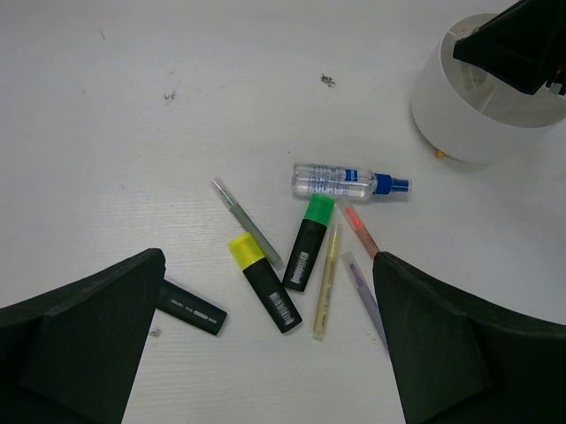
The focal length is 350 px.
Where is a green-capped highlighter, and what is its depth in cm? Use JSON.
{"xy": [309, 238], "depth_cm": 35.5}
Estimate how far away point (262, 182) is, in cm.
38.8
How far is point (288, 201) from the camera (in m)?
0.383
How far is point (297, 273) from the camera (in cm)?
34.5
